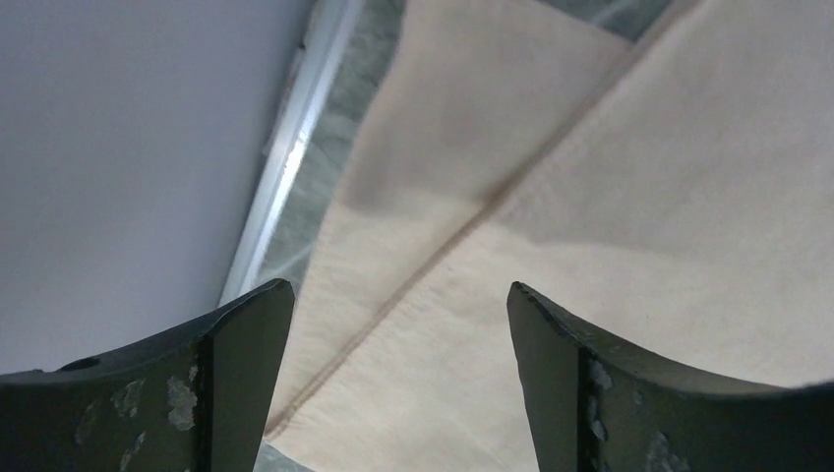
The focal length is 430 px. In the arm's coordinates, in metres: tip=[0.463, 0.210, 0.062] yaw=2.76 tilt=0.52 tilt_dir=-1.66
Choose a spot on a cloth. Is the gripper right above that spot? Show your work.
Cloth: pixel (664, 226)
Where the gripper would land: (419, 240)
Offset right in the picture ≈ 0.099 m
Offset up in the picture ≈ 0.015 m
Picture right, in the arm's axes = (cos(yaw), sin(yaw)) = (cos(2.76), sin(2.76)) = (-0.928, 0.372)
Picture up, in the arm's axes = (-sin(yaw), cos(yaw)) = (-0.372, -0.928)
Move = offset right × picture right + offset up × picture up = 0.099 × (-0.928, 0.372) + 0.015 × (-0.372, -0.928) = (-0.097, 0.023) m
Goal = tip + move = (0.463, 0.210) + (-0.097, 0.023) = (0.366, 0.233) m
Length of the move = √((-0.097)² + 0.023²) = 0.100 m
Lined up (within 0.02 m)? 0.100 ≥ 0.02, so no
